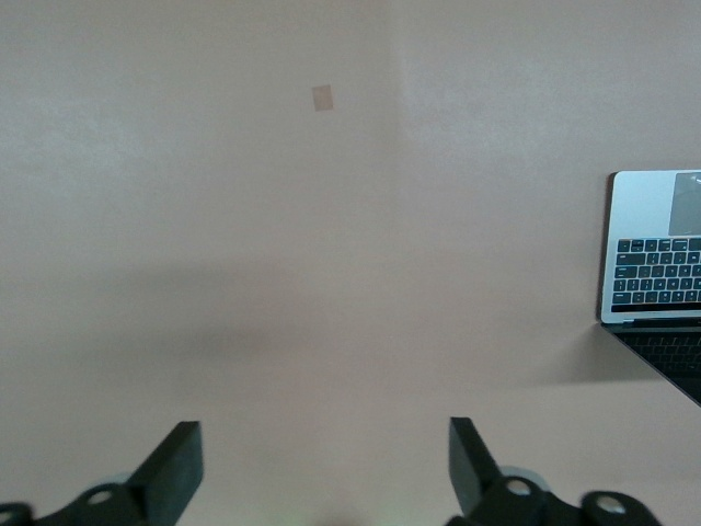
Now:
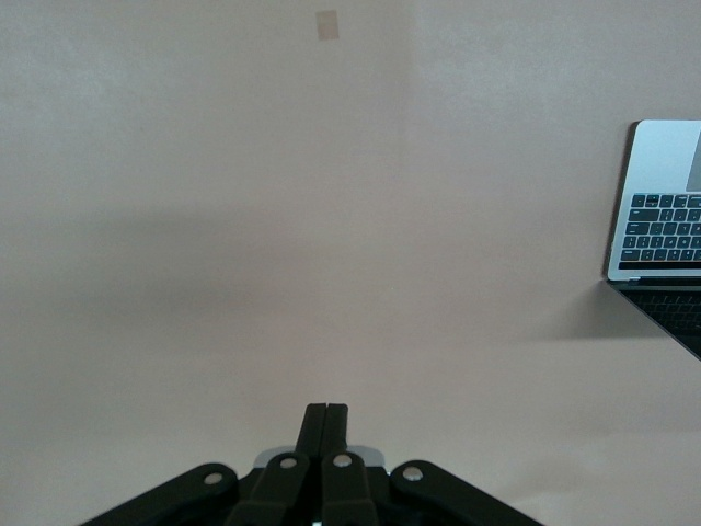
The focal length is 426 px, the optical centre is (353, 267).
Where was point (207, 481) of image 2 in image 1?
on the gripper
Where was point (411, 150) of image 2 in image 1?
[403, 205]
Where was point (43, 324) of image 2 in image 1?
[56, 379]
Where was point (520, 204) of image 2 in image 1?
[510, 252]
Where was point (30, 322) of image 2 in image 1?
[43, 377]
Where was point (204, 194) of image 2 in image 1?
[211, 251]
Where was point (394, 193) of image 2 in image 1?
[390, 245]
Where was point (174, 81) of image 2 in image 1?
[185, 151]
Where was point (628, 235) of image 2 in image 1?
[617, 278]
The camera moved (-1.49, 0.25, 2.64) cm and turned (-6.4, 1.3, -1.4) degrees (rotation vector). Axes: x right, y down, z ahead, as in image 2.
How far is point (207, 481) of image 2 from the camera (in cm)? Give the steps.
In image 1: it moves with the camera, so can't triangulate
Estimated depth ≈ 10.6 cm
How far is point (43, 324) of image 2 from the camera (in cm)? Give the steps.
In image 1: (56, 379)
Lens distortion: small
With the camera's turn undone = (56, 379) rotated by (6.4, -1.3, 1.4) degrees = (46, 323)
Disparity in x = 46 - 43 = 3 px, too small to triangulate
Estimated depth ≈ 58.3 cm
